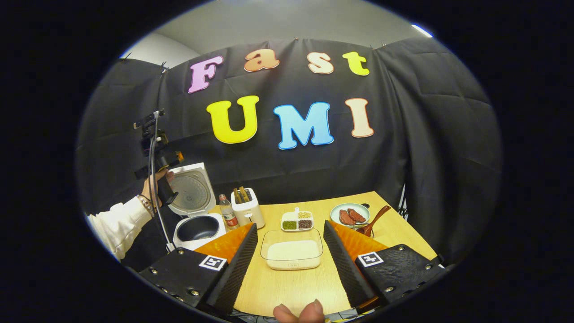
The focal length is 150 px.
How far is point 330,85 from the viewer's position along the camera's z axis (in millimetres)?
767

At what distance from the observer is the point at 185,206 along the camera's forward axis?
0.463 meters

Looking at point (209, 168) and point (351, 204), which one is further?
point (209, 168)

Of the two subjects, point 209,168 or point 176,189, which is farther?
point 209,168

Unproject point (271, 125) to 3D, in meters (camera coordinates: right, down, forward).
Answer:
(-0.095, -0.255, 0.810)

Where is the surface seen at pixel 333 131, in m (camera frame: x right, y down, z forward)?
(0.283, -0.232, 0.848)

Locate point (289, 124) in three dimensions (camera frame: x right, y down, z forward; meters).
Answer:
(0.004, -0.266, 0.820)

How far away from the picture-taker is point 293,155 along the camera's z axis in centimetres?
87.3

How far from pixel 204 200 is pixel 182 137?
1.749 ft

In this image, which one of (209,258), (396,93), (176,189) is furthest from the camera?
(396,93)

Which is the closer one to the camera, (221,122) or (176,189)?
(176,189)

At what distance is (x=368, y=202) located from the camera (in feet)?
2.338

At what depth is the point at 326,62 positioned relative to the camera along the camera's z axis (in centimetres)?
72.4

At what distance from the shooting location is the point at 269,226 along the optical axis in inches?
25.30

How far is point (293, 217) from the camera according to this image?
2.254 feet

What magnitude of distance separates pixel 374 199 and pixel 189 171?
36.95 inches

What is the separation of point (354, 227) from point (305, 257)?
0.268 m

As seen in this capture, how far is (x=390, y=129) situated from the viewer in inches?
31.59

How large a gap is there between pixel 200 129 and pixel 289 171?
634mm

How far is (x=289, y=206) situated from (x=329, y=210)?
23.3 cm

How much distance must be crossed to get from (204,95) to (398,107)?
130.9 cm

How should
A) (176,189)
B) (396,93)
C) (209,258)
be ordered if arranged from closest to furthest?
1. (209,258)
2. (176,189)
3. (396,93)

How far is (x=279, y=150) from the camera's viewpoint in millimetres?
856
